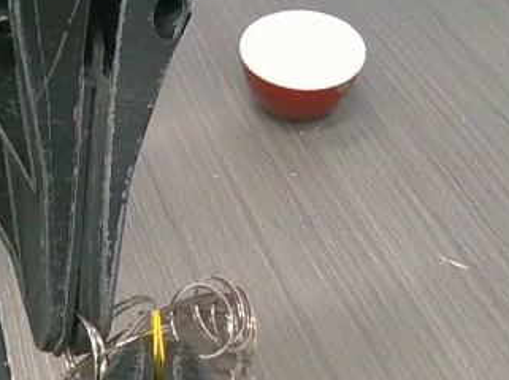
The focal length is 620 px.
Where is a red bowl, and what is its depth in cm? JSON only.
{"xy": [302, 56], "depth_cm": 59.8}
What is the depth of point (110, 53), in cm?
13.8
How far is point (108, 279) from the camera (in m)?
0.15
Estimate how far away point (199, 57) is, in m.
0.66
